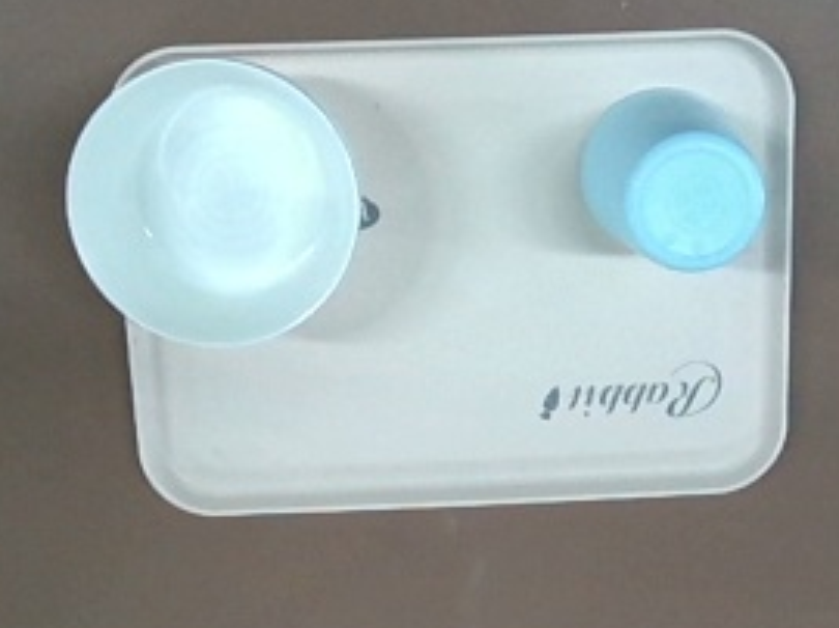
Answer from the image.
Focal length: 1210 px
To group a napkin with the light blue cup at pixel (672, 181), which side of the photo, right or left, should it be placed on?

right

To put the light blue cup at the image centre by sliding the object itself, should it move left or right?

left

